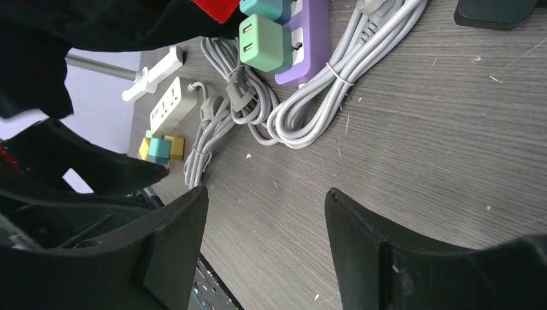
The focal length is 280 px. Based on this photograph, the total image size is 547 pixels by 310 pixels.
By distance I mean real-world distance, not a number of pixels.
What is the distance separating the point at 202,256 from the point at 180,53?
371 millimetres

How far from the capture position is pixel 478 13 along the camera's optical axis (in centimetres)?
15.6

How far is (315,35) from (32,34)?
0.775ft

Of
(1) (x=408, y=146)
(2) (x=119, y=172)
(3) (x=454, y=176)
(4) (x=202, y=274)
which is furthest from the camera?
(4) (x=202, y=274)

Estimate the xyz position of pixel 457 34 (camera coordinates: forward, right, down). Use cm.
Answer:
(18.9, 12.9, -8.5)

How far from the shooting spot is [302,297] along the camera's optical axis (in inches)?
11.35

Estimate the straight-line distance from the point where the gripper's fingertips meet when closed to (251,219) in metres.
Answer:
0.219

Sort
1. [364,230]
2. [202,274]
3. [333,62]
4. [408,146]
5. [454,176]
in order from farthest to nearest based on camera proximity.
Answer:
[202,274]
[333,62]
[408,146]
[454,176]
[364,230]

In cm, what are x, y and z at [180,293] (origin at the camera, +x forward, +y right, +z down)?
(10.6, -3.4, 5.2)

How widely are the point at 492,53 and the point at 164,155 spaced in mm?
467

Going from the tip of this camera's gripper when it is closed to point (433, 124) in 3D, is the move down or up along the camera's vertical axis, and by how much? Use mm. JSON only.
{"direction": "up", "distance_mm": 43}

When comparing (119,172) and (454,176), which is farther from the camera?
(119,172)

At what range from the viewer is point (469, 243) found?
0.180 m

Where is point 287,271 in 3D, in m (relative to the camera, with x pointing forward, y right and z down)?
(0.306, 0.019, 0.124)

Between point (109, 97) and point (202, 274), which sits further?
point (109, 97)

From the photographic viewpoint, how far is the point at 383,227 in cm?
8.8

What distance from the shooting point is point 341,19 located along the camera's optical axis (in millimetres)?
263

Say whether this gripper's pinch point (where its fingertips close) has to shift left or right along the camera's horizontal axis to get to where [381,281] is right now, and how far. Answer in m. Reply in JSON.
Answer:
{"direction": "right", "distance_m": 0.032}

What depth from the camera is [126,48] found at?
24.7cm

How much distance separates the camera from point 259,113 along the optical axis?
0.324 meters

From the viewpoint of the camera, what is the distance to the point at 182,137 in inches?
21.07

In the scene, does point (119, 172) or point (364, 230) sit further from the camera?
point (119, 172)

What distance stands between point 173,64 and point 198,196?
0.484 meters

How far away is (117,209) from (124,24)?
153 mm

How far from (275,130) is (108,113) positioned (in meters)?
0.741

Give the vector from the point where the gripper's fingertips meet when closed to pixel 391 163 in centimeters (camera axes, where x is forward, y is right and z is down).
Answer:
(7.2, 10.0, -1.4)

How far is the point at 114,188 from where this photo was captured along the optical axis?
285 mm
